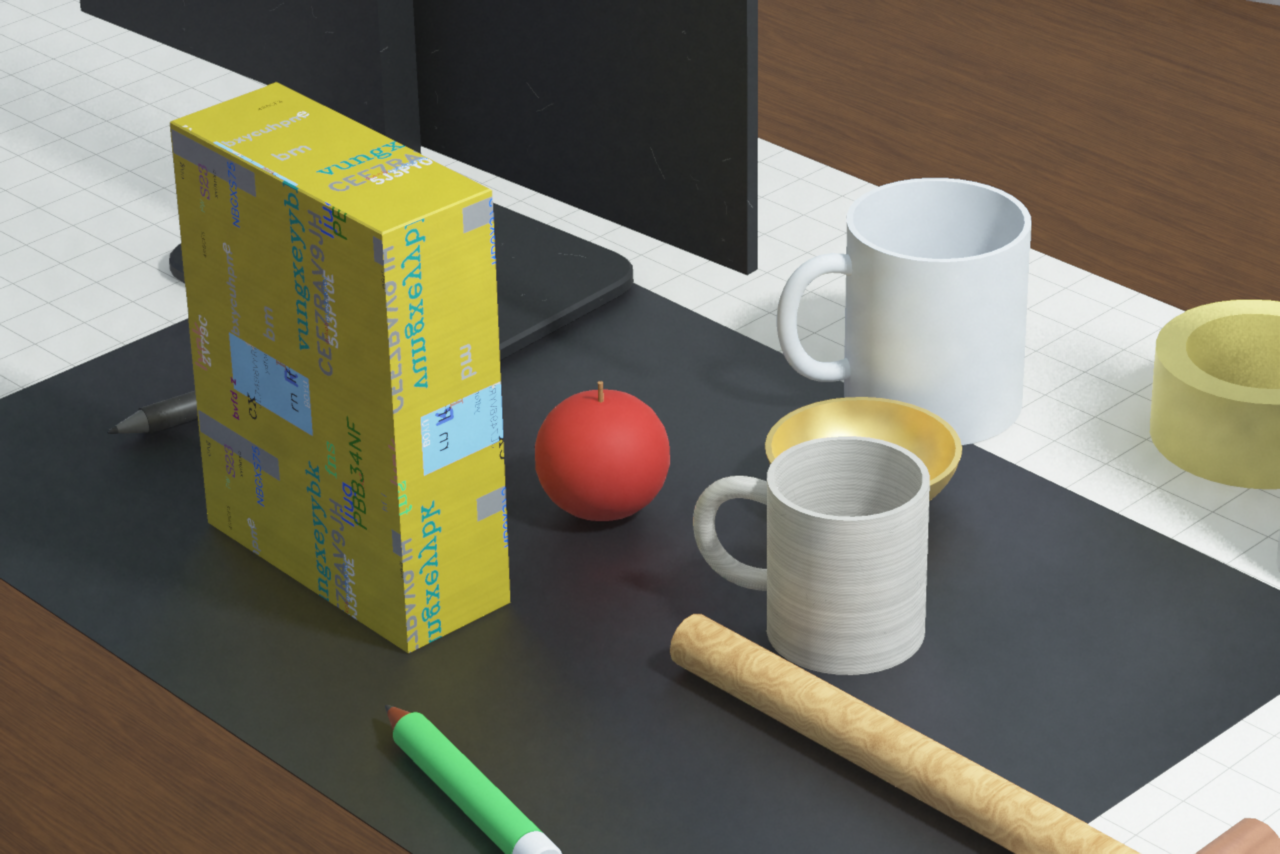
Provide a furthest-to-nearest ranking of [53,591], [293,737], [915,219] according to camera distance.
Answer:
1. [915,219]
2. [53,591]
3. [293,737]

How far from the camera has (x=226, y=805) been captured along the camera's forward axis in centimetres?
262.2

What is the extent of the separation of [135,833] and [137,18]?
88.3cm

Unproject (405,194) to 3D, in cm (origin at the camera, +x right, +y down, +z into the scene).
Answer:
(-10.1, -10.0, 144.8)

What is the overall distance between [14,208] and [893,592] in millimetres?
670

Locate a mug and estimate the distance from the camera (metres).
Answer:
[835,564], 1.477 metres

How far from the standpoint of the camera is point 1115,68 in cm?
378.0

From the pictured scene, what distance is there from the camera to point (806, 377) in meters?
1.691

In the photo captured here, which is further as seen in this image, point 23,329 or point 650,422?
point 23,329

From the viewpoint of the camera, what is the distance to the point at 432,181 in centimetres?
145.8

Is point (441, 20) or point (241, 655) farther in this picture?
point (441, 20)

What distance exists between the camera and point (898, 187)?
66.79 inches

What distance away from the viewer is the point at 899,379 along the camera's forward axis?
5.452ft

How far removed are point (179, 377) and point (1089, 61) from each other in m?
2.214

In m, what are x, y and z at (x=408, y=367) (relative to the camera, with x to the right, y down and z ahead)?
(-0.100, -0.026, 1.457)

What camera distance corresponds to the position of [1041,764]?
1.446 meters

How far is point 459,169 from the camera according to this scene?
1.958 metres

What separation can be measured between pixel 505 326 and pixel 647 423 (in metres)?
0.195

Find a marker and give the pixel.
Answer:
(467,785)
